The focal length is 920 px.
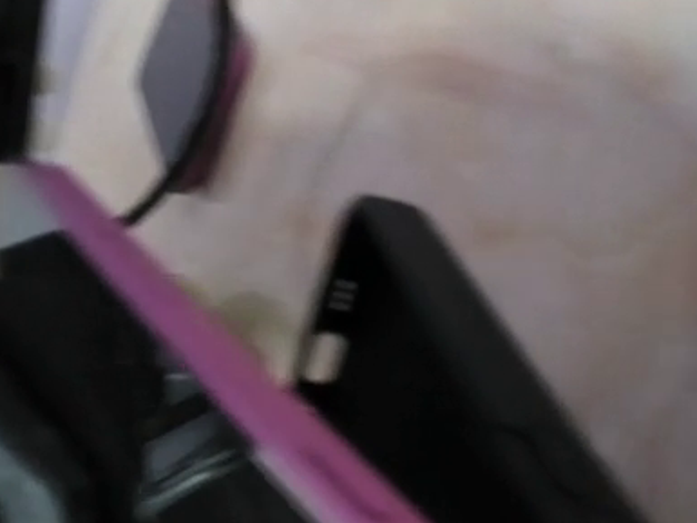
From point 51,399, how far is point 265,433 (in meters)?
0.051

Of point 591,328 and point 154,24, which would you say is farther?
point 154,24

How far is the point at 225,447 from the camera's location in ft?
0.281

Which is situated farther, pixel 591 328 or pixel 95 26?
pixel 95 26

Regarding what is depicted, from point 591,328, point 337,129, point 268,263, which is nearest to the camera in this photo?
point 591,328

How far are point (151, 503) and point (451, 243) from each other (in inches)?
5.64

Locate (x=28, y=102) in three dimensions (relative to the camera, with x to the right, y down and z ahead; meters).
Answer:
(-0.062, -0.031, 0.173)

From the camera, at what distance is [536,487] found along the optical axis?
83 mm

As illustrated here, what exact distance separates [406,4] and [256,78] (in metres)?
0.108

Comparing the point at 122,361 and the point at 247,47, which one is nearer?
the point at 122,361

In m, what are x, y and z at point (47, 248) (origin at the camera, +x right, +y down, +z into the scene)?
(-0.039, -0.002, 0.118)

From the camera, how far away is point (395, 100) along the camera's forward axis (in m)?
0.269

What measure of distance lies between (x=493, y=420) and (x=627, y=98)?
11.6 cm

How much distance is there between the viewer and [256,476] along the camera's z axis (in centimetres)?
8.2

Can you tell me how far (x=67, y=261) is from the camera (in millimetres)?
113

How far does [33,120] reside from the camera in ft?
0.577

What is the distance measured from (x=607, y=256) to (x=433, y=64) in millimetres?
95

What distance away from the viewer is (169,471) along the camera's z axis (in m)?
0.095

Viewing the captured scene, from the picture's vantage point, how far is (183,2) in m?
0.453

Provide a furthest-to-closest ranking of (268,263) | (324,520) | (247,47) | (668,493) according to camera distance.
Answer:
(247,47)
(268,263)
(668,493)
(324,520)

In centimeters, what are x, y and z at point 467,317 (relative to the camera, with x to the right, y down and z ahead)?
(1.5, 0.7, 11.5)

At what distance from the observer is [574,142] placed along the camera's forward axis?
198 mm
